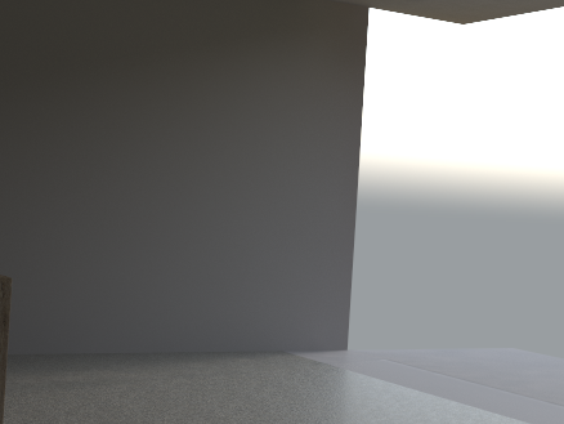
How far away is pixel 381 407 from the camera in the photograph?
5.47m

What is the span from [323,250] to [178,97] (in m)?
1.41

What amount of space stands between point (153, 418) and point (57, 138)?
7.73 feet

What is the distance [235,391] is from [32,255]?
166cm

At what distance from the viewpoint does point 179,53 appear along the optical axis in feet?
23.3

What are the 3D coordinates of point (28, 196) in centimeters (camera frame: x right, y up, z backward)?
(-143, 9, -671)

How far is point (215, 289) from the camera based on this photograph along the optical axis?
725 cm

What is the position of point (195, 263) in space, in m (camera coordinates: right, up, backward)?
(-0.53, -0.32, -7.18)

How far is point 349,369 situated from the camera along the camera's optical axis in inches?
266

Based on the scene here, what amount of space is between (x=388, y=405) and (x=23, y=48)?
2.93 meters

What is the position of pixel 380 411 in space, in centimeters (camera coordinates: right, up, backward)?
(46, -94, -536)

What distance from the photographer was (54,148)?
6.77 m

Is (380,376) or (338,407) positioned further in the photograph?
(380,376)

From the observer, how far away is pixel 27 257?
22.0 feet

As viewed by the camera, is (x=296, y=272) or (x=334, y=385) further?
(x=296, y=272)

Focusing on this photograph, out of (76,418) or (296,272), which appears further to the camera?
(296,272)

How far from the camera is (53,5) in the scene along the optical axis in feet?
22.1

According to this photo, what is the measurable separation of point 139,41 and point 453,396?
284cm

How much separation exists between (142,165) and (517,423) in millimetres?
2913

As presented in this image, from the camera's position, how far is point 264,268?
291 inches

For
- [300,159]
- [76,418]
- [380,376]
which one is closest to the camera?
[76,418]

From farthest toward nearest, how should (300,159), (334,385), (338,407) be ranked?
(300,159) → (334,385) → (338,407)

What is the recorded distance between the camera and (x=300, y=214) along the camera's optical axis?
7.51m
